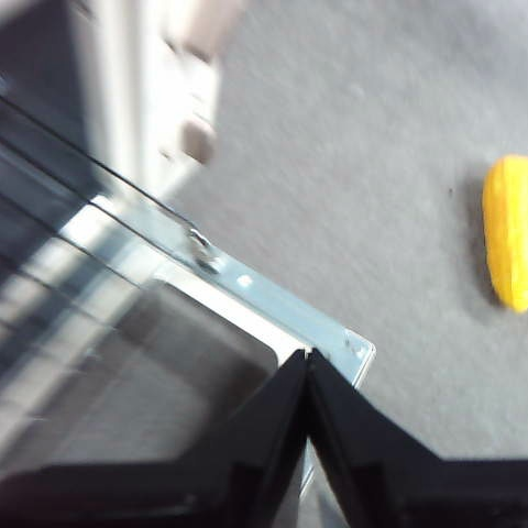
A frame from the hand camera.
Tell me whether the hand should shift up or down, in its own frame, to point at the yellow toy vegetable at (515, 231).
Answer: Down
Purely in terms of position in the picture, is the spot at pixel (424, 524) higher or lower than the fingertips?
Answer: Lower
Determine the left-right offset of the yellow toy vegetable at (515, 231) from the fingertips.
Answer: Right by 16 cm
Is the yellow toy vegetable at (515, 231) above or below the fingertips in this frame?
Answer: Above
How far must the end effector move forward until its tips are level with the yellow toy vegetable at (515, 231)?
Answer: 26 cm
